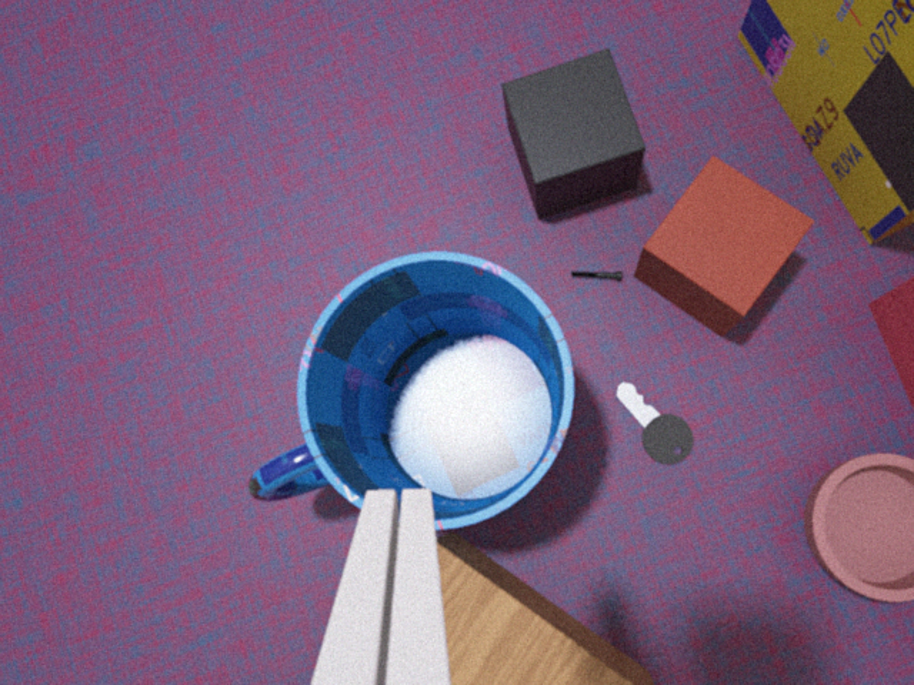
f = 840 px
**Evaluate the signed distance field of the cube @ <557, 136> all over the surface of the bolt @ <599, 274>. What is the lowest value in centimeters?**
approx. 3 cm

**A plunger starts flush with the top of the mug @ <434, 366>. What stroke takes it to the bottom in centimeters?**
approx. 11 cm

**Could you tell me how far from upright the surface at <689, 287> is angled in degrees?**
approx. 1 degree

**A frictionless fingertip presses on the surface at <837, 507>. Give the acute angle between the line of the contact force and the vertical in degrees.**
approx. 0 degrees

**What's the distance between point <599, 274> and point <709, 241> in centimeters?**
approx. 6 cm

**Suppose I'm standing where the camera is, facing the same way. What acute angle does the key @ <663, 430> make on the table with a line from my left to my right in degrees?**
approx. 42 degrees

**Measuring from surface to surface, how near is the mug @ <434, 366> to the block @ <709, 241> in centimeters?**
approx. 6 cm

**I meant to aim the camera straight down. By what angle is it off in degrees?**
approx. 12 degrees

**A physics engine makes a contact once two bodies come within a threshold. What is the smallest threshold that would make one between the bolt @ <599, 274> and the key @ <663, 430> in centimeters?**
approx. 5 cm

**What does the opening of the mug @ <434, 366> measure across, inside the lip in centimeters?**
approx. 9 cm

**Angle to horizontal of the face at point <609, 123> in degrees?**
approx. 0 degrees

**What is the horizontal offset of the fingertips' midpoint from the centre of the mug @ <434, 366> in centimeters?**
approx. 4 cm

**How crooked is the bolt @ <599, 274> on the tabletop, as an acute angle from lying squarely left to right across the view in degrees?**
approx. 5 degrees

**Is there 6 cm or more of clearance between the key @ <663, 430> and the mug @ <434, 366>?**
nope

